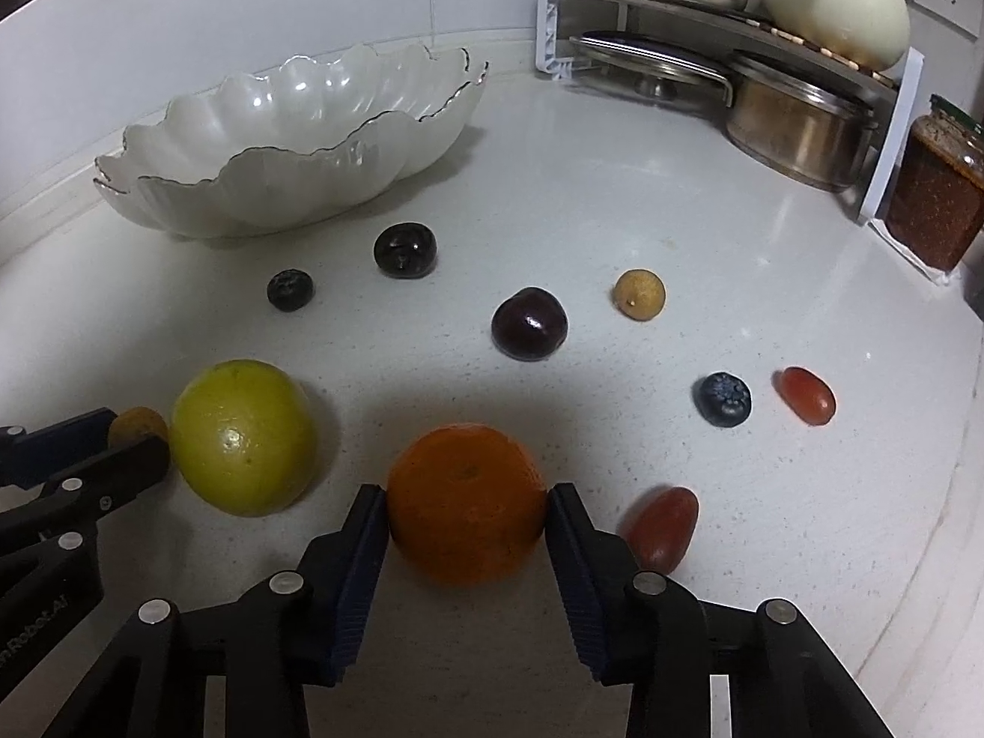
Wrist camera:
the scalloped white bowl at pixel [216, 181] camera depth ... 7.0 inches
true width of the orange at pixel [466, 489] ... 1.6 inches
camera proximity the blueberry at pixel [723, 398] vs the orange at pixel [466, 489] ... the orange
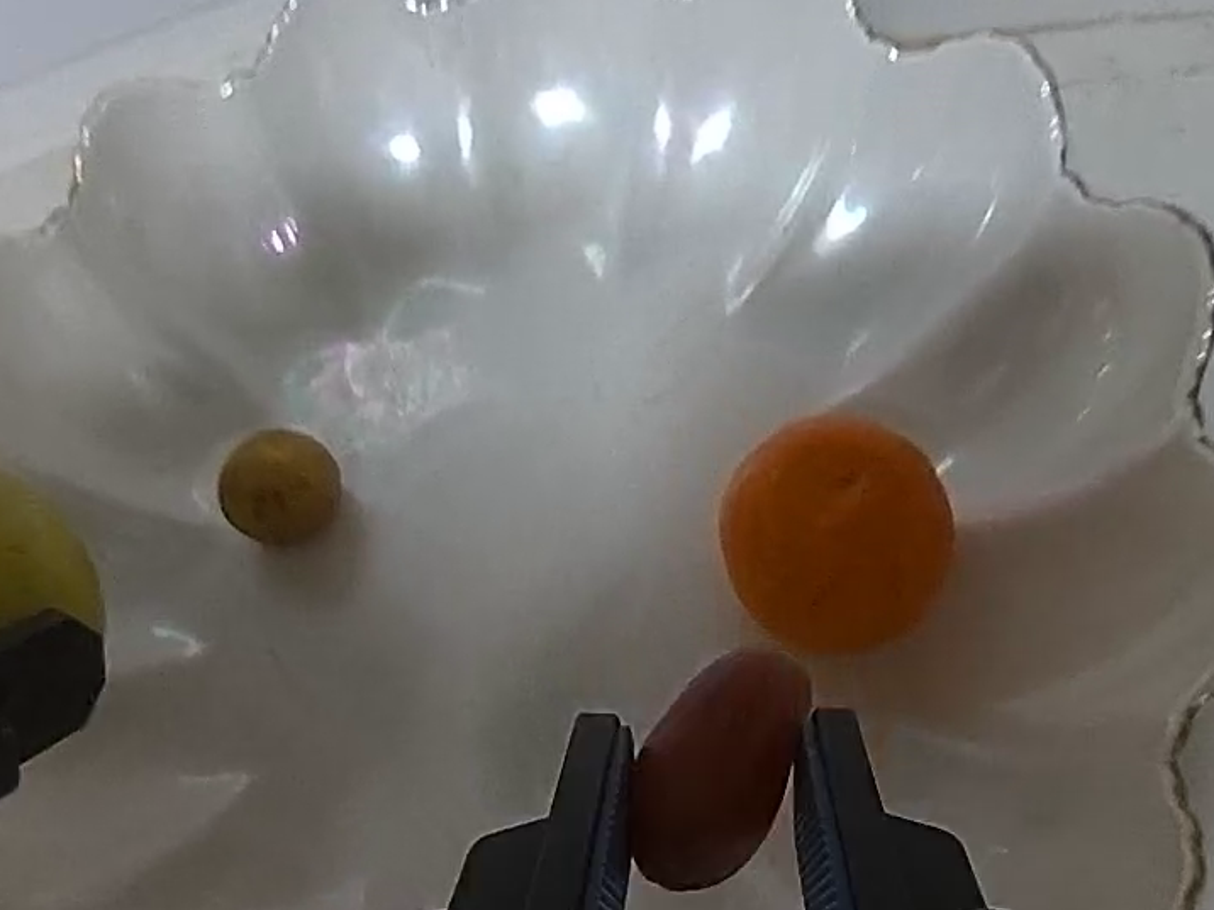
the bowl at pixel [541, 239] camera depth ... 10.4 inches
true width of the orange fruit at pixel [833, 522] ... 1.7 inches
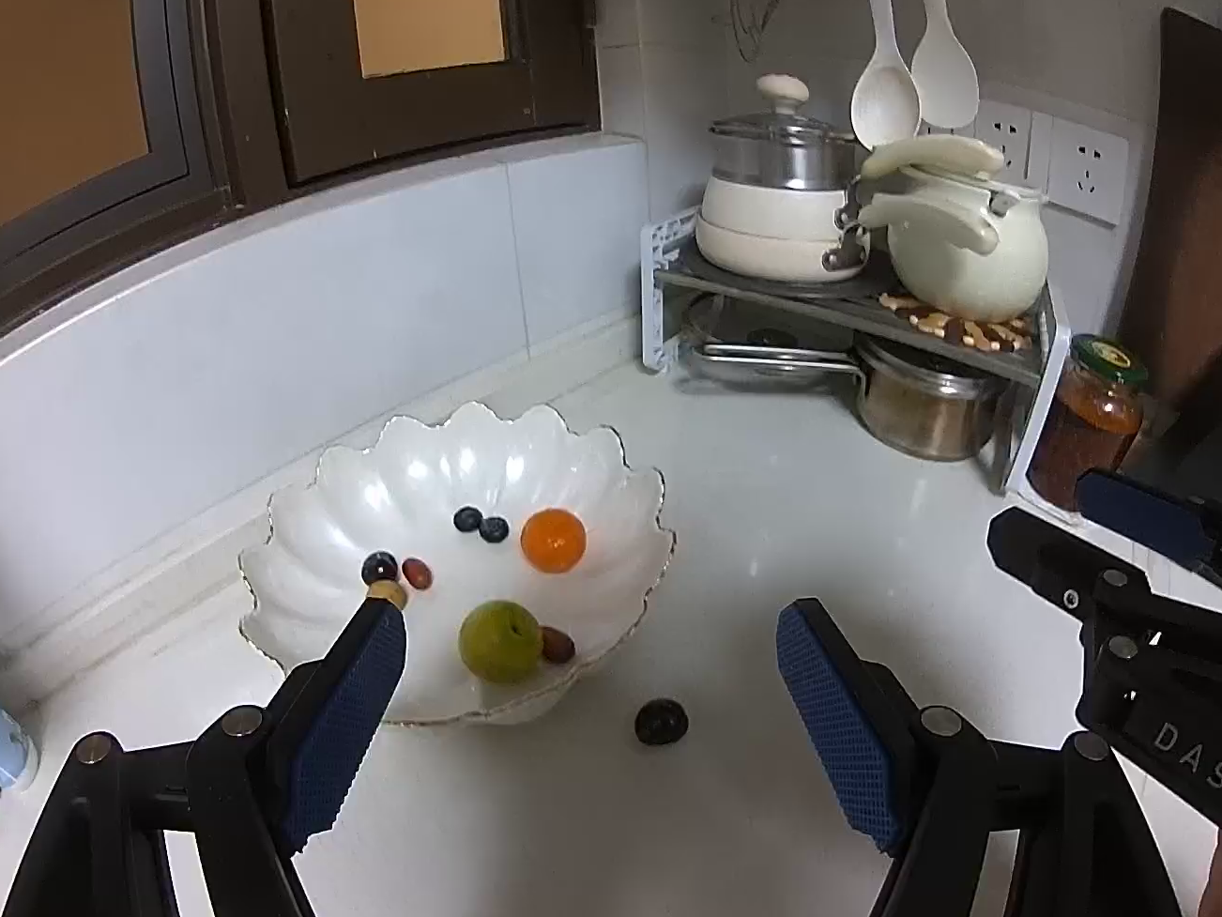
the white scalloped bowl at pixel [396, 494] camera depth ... 17.3 inches
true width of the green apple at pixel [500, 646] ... 1.8 inches
